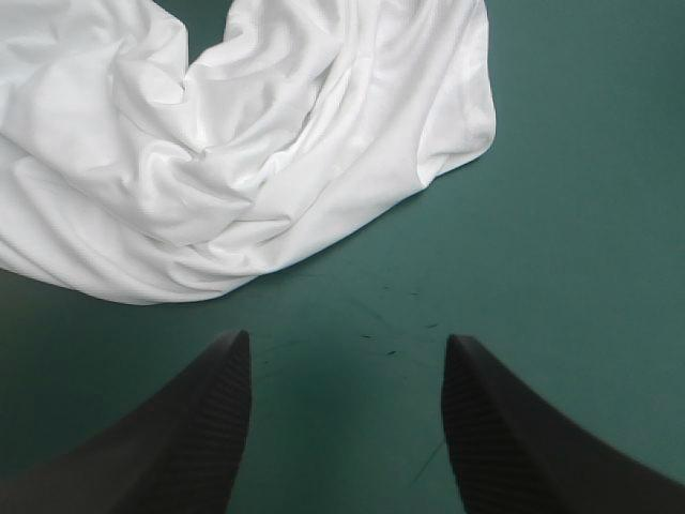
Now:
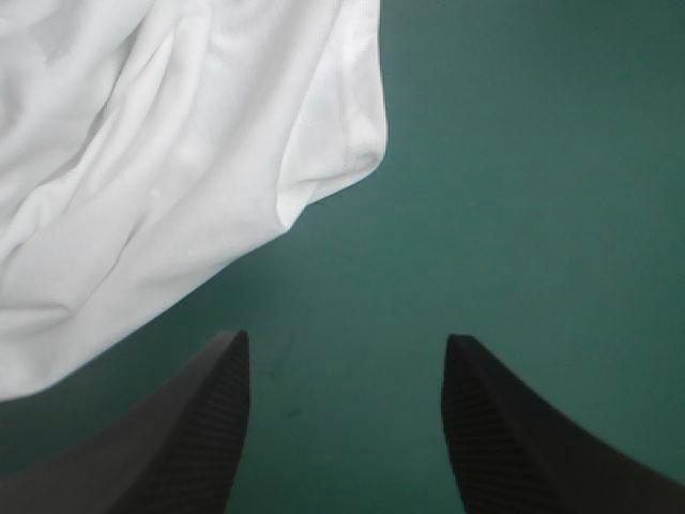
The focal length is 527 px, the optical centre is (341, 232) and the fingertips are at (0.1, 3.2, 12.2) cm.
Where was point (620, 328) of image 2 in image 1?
out of view
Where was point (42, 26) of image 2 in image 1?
[282, 62]
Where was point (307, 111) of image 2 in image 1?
[435, 112]
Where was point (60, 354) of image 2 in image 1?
[284, 251]
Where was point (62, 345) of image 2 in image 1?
[285, 245]
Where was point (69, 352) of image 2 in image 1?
[288, 250]
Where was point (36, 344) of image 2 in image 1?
[271, 245]
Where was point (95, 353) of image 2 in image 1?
[304, 255]
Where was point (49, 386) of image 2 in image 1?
[277, 269]
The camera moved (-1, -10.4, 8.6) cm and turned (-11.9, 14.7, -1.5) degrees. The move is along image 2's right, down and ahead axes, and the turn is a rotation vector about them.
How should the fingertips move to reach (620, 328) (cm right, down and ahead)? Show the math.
Same point in image 1: out of view, so can't triangulate
Estimated depth ≈ 32.6 cm
Right of the camera ≈ 17.0 cm
Down from the camera ≈ 5.9 cm
From the fingertips = (right, down, depth) - fingertips = (17.0, 5.9, 32.6) - (0.1, 3.2, 12.2) = (16.9, 2.7, 20.4) cm
Would the fingertips close on that exact spot? no
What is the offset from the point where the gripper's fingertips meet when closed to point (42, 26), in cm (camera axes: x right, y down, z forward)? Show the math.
Same point in image 1: (282, 62)
Lens distortion: small
With the camera's turn undone = (282, 62) rotated by (11.9, -14.7, 1.5) degrees = (130, -91)
Shift in y = -91 - 26 = -117 px
Pixels from centre = -91 - 232 = -323 px
Depth = (focal length · move down - pixels from centre · move ahead) / shift = (527 · (-10.4) - (-323) · 8.6) / (-117) = (-5480.8 - (-2777.8)) / (-117) = -2703 / (-117) = 23.1 cm
Right of the camera ≈ -12.9 cm
Down from the camera ≈ -8.9 cm
From the fingertips = (right, down, depth) - fingertips = (-12.9, -8.9, 23.1) - (0.1, 3.2, 12.2) = (-13.0, -12.1, 10.9) cm
Would the fingertips close on that exact spot? no
